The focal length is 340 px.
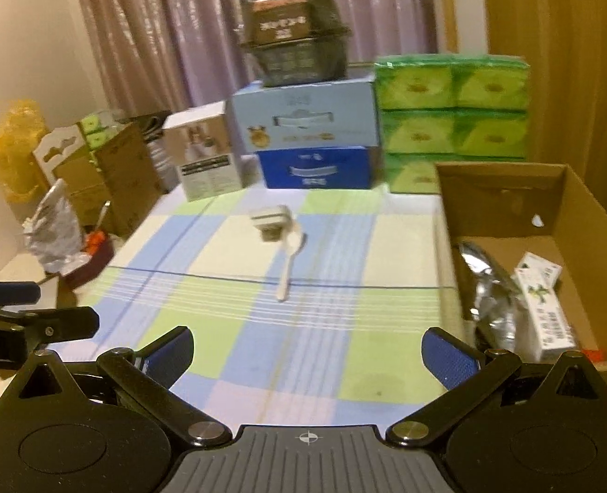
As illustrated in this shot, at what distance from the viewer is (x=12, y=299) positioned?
0.626 ft

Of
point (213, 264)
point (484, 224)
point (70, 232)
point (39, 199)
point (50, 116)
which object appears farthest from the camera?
point (50, 116)

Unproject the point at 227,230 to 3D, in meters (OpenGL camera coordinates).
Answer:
(-0.138, 0.029, -0.627)

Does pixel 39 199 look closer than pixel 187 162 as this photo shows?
No

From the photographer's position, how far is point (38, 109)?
1187 mm

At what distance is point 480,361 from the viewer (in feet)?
0.281

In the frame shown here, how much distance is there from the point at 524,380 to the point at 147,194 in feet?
5.209

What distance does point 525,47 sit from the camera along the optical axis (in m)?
0.543

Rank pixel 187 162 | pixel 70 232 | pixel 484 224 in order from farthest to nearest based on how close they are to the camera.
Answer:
pixel 70 232 > pixel 187 162 > pixel 484 224

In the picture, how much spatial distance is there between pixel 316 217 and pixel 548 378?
557 millimetres

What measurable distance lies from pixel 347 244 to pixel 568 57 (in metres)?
0.667

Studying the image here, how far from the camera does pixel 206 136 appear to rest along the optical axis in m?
0.655

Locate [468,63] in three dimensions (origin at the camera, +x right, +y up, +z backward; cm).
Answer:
(25.5, 28.4, -44.4)

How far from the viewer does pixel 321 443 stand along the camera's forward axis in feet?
0.177

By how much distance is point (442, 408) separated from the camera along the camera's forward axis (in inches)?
2.42

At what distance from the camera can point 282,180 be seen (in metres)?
0.698

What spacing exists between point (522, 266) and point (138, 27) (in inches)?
75.25

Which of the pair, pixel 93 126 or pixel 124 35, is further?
pixel 124 35

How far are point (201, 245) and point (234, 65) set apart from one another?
48.15 inches

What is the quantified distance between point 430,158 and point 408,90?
12.6 cm

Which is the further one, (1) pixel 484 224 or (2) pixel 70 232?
(2) pixel 70 232

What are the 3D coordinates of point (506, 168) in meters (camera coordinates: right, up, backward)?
(0.275, 0.105, -0.407)

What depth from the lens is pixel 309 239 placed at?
56.6cm
